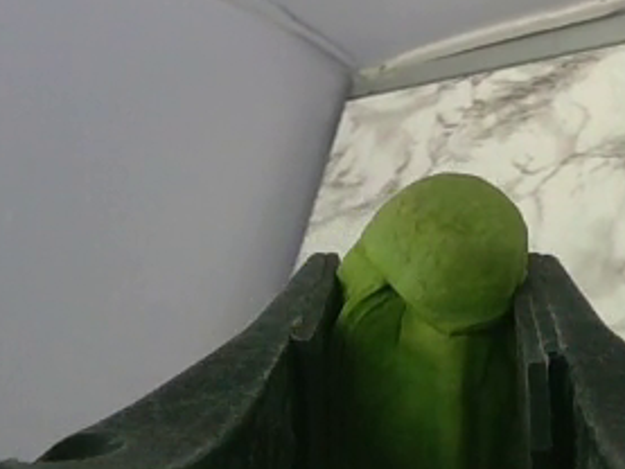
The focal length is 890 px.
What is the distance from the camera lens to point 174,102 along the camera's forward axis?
78.8 centimetres

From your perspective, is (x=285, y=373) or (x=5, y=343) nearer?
(x=285, y=373)

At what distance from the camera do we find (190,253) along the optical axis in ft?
2.631

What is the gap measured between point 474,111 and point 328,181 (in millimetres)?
190

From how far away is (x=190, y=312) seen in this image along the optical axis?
2.630ft

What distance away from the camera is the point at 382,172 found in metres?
0.753

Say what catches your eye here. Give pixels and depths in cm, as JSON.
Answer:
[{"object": "stem", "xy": [436, 260], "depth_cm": 11.8}]

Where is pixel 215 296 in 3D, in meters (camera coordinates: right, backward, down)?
(-0.082, -0.814, 0.053)

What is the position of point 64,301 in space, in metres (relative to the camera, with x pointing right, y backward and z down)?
(-0.191, -0.750, 0.051)

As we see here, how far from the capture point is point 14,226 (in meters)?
0.728

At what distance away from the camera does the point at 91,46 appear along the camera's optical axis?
0.752 m

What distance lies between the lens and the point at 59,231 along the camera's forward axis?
29.36 inches

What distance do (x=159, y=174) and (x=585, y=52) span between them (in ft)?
1.236

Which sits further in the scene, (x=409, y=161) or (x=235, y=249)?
(x=235, y=249)

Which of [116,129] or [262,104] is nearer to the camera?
[116,129]

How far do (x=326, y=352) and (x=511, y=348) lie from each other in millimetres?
28

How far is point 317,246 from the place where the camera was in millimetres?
799

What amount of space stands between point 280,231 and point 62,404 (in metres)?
0.233
